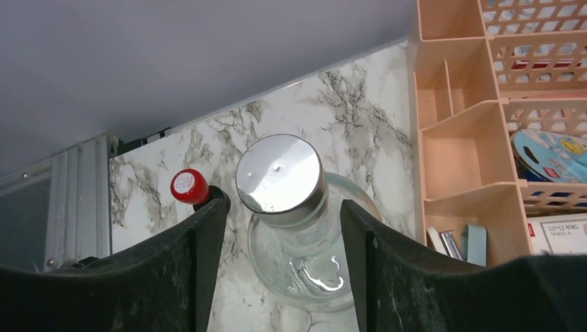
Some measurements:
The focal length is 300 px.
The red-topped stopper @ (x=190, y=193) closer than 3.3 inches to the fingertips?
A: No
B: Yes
A

